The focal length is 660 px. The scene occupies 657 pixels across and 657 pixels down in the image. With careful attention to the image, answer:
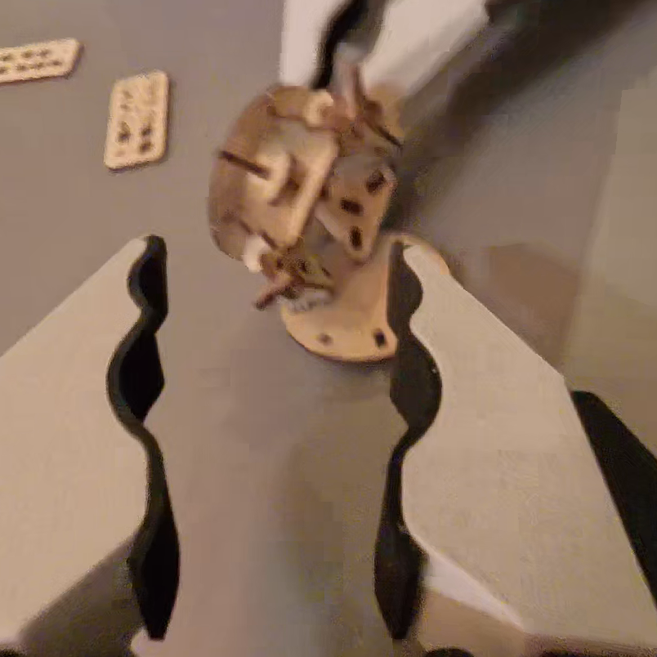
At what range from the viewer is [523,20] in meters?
0.272

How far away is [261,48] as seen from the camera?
290 mm

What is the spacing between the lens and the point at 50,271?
0.238 metres

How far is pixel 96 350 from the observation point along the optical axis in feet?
0.322

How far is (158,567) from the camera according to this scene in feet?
0.228

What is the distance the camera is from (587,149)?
0.231 m

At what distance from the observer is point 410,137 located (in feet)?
0.809
